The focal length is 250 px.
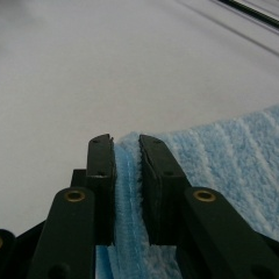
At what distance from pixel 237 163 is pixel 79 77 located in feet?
0.446

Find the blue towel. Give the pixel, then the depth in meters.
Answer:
(253, 175), 0.110 meters

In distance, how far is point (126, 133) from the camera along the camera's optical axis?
0.166 metres

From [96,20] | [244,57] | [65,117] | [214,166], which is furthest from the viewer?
[96,20]

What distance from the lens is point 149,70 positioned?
0.198 metres

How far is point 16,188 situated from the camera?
14.6cm

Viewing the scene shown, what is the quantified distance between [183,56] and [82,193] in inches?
6.54

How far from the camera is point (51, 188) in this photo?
0.479 ft

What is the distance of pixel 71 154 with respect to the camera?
159 mm

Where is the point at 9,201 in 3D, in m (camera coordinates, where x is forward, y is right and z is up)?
(0.142, -0.077, -0.037)

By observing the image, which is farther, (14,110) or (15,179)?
(14,110)

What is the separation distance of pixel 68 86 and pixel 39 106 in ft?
0.090

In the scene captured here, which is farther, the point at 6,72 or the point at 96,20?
the point at 96,20

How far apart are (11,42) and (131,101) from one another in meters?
0.143

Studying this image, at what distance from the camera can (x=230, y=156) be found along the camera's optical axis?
11.5 centimetres

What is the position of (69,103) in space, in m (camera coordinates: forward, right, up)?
(0.183, -0.052, 0.027)

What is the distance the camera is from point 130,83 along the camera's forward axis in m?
0.191

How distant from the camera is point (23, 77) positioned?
20.1 cm
